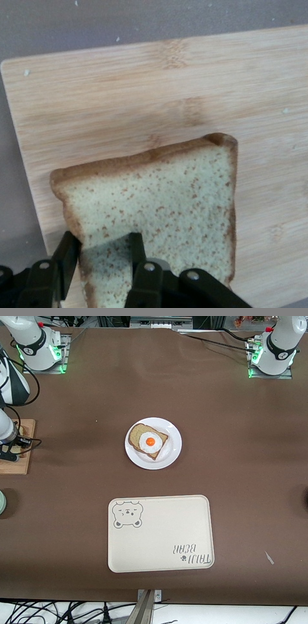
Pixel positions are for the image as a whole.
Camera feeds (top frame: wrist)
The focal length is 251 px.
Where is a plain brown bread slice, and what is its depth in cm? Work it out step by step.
Pixel: (170, 200)
Endpoints: (81, 242), (234, 207)
Span in pixels = sqrt((234 - 81)^2 + (242 - 207)^2) = 157 px
Physical span ≈ 10.1 cm
Distance from the camera = focal length * physical span / span in pixels = 251 * 10.1 / 157 = 16.1 cm
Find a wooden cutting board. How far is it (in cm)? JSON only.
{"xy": [125, 90], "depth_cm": 15.0}
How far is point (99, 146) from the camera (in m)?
0.154
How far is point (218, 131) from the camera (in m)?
0.170
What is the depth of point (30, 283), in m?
0.105
